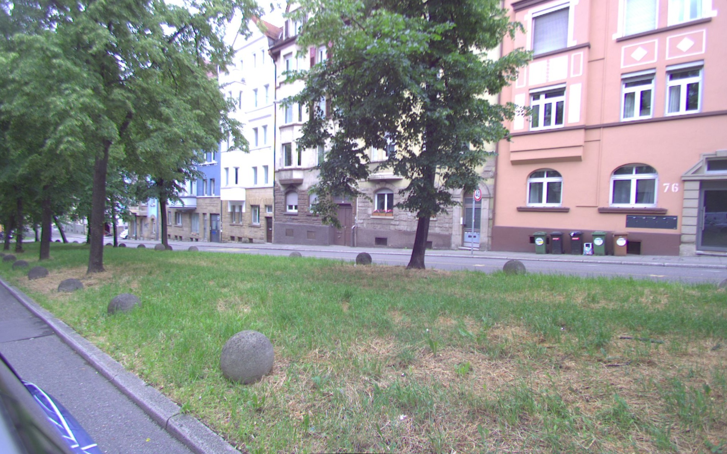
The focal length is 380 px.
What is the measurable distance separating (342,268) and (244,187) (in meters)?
25.2

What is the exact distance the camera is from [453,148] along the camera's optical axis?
26.2 ft

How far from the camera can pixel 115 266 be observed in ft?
41.0

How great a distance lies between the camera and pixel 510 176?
17.5 meters

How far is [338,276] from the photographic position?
8.47m

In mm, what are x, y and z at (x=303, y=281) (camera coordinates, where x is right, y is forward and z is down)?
(-1081, 7546, 1082)

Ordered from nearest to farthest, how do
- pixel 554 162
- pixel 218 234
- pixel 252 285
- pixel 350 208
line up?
pixel 252 285 → pixel 554 162 → pixel 350 208 → pixel 218 234

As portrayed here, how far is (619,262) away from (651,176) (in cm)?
408

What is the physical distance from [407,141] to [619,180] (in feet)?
40.1

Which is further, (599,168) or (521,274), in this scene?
(599,168)

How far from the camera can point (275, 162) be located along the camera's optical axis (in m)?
29.9

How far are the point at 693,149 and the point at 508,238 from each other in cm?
716

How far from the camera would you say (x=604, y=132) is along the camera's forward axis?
49.2ft

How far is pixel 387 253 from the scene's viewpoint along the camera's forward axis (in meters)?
19.9

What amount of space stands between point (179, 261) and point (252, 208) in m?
19.2

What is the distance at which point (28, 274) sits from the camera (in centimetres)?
1227

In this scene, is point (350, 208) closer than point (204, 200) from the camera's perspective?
Yes

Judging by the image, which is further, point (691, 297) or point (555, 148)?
point (555, 148)

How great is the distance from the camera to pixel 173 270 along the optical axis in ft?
35.4

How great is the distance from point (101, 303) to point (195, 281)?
2.08 metres

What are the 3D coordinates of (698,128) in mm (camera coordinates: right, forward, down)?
(11866, 13143, -3309)

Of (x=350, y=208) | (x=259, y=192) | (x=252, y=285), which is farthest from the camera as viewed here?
(x=259, y=192)

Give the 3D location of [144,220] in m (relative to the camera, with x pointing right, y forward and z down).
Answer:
(-28.16, 49.84, -0.74)
